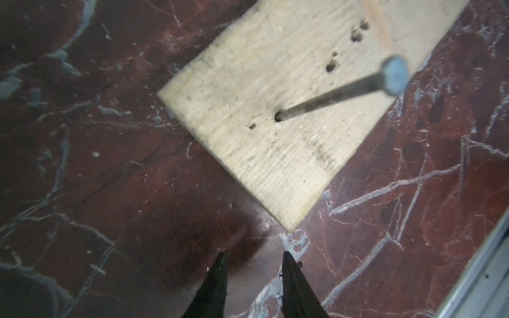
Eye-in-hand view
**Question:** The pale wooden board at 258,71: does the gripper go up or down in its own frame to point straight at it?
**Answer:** up

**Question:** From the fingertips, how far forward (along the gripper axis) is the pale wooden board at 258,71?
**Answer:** 24 mm

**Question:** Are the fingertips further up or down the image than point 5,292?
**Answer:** up

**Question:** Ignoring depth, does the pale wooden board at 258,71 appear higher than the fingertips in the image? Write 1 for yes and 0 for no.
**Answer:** 1

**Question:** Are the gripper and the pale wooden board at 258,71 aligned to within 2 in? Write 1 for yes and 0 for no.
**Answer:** 0

